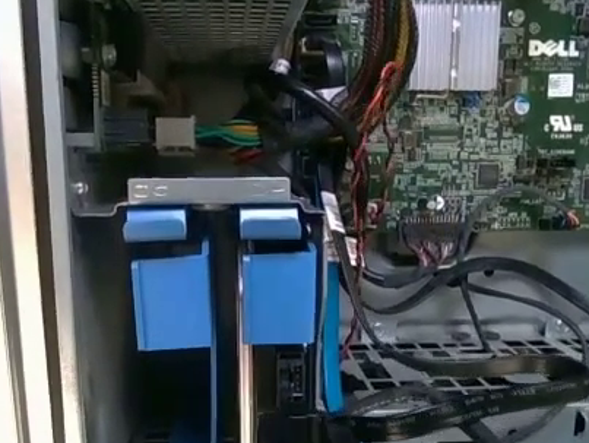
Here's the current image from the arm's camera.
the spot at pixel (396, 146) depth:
30.1 cm
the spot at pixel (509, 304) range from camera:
33.1 cm
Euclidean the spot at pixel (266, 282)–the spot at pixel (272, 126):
10.0 cm
